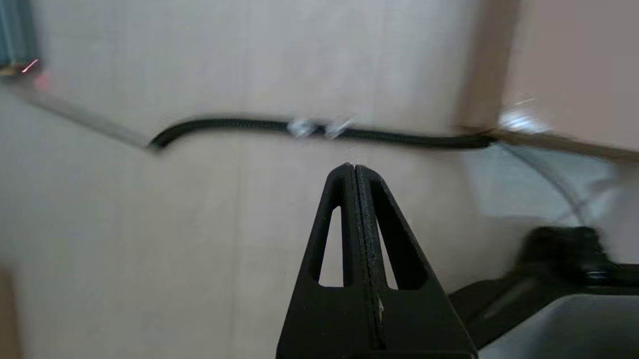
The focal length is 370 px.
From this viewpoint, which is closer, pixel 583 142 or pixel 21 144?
pixel 583 142

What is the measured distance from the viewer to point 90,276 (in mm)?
651

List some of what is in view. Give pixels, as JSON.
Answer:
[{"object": "cable", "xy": [314, 128]}]

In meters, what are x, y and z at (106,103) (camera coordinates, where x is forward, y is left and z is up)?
(0.607, 0.351, 0.126)

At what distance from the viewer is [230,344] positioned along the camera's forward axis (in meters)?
0.650

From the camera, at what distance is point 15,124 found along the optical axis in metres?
0.623

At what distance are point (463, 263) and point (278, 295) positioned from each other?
318mm

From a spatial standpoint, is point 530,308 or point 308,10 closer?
point 530,308

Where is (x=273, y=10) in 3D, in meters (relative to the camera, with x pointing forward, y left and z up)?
(0.557, 0.068, 0.254)

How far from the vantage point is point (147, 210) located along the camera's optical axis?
630 millimetres

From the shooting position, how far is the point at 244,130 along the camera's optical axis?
600 millimetres

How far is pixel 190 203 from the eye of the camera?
0.626m

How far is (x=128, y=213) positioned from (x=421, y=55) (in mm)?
546

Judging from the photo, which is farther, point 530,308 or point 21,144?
point 21,144

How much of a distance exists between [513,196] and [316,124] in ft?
1.089

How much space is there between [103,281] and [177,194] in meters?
0.216

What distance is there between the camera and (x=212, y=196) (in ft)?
2.055

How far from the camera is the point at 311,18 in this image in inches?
21.81
